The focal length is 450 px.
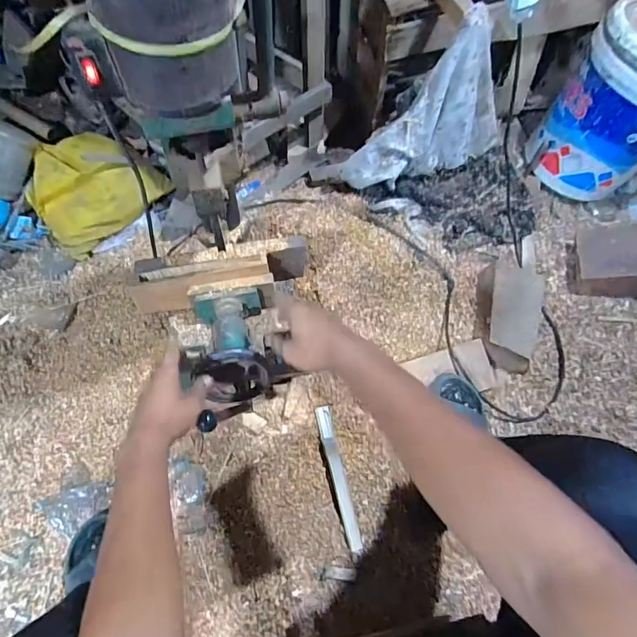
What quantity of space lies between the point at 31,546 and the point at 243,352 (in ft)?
1.839

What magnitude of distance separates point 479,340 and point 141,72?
0.763 meters

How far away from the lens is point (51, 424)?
847mm

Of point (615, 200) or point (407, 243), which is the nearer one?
point (407, 243)

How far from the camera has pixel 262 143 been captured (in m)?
1.246

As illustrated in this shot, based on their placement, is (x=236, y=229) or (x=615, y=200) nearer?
(x=236, y=229)

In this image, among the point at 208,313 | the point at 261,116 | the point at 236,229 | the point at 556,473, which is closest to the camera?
the point at 556,473

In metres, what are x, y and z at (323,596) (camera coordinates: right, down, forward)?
(0.007, 0.457, 0.725)

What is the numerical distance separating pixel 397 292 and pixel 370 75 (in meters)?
0.727

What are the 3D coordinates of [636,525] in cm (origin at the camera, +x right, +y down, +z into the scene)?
(22.7, 15.0, 34.1)

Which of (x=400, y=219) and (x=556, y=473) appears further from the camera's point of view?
(x=400, y=219)

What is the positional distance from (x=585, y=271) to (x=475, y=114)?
1.413 feet

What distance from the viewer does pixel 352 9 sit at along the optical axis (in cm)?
129.3

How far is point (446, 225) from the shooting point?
1098 millimetres

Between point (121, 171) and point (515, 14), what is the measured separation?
851 mm

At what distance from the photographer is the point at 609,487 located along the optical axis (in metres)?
0.367

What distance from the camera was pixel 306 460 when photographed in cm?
82.2

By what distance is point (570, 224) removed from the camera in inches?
48.98

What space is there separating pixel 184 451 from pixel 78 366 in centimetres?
29.7

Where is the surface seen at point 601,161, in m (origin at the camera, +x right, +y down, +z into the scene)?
(0.667, -0.370, 1.170)

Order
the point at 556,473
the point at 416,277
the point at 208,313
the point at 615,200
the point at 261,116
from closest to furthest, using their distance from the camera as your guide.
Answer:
the point at 556,473, the point at 261,116, the point at 208,313, the point at 416,277, the point at 615,200

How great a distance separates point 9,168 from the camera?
113.4 cm

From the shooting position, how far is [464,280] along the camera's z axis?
1051 mm
